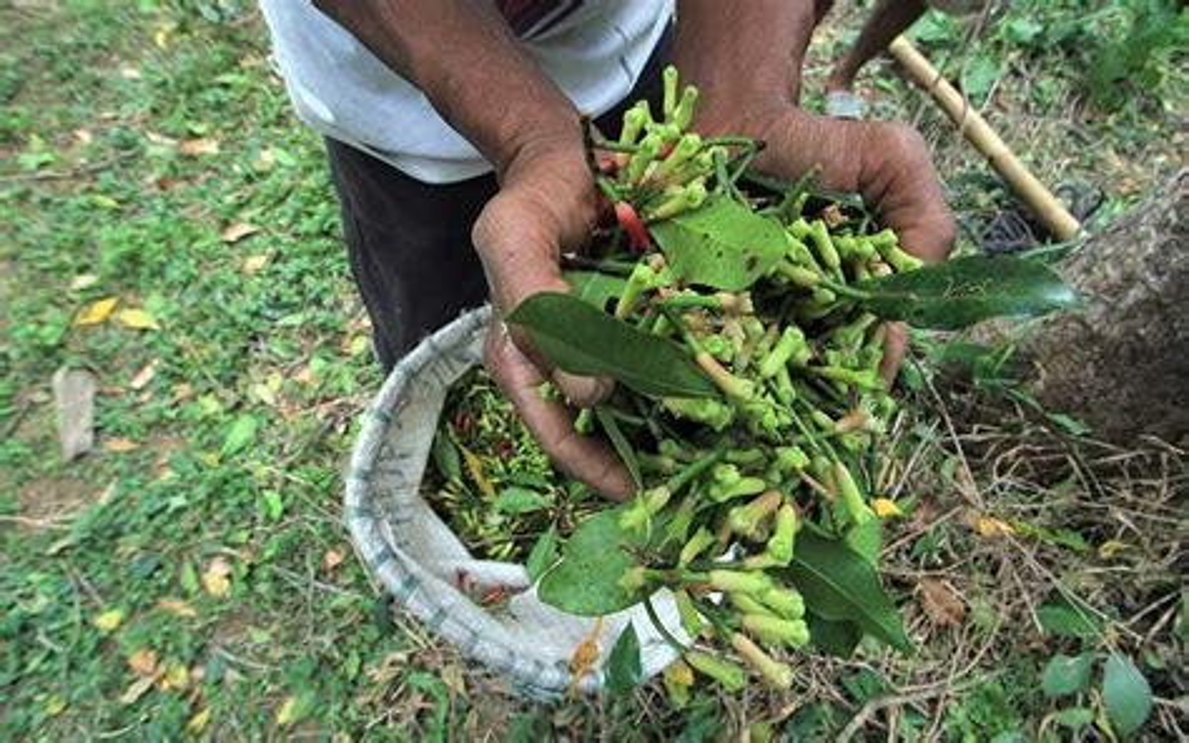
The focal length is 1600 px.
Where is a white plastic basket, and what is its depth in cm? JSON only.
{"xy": [442, 553], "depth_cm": 118.9}
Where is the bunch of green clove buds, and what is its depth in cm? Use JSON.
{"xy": [756, 375], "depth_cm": 82.4}
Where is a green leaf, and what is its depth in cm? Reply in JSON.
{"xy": [967, 292], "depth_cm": 83.3}
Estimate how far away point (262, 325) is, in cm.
151.7
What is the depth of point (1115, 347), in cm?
116.0
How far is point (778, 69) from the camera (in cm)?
100.2
